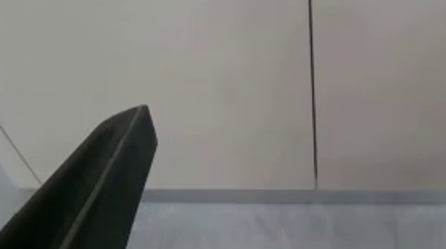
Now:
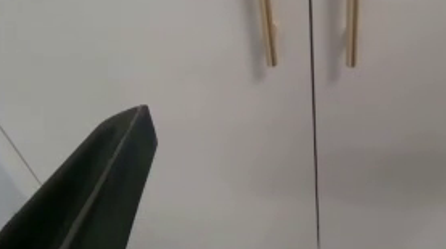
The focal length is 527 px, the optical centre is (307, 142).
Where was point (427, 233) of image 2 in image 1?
[445, 156]
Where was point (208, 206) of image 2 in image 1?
[179, 119]
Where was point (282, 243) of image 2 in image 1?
[271, 173]
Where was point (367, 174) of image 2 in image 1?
[373, 67]
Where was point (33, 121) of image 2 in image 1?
out of view
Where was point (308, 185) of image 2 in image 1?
[300, 85]
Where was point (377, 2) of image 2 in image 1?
out of view
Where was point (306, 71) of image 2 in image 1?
out of view
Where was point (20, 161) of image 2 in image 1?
out of view
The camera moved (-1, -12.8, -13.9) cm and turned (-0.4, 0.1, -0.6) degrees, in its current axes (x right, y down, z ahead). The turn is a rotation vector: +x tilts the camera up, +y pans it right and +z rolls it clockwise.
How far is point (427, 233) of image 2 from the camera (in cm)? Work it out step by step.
Same point in image 1: (445, 156)
Lens distortion: small
Corrected for the turn = (445, 156) rotated by (0.4, -0.1, 0.6) degrees = (444, 154)
Parallax in y = 154 - 233 = -79 px
Pixels from centre = 154 - 142 = 12 px
Depth = (focal length * move down - pixels from centre * move ahead) / parallax = (527 * (-12.8) - 12 * (-13.9)) / (-79) = (-6745.6 - (-166.8)) / (-79) = -6578.8 / (-79) = 83.3 cm
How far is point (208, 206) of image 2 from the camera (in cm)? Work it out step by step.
Same point in image 1: (179, 119)
Lens distortion: small
Corrected for the turn = (179, 119) rotated by (0.4, -0.1, 0.6) degrees = (178, 114)
Parallax in y = 114 - 206 = -92 px
Pixels from centre = 114 - 142 = -28 px
Depth = (focal length * move down - pixels from centre * move ahead) / parallax = (527 * (-12.8) - (-28) * (-13.9)) / (-92) = (-6745.6 - 389.2) / (-92) = -7134.8 / (-92) = 77.6 cm
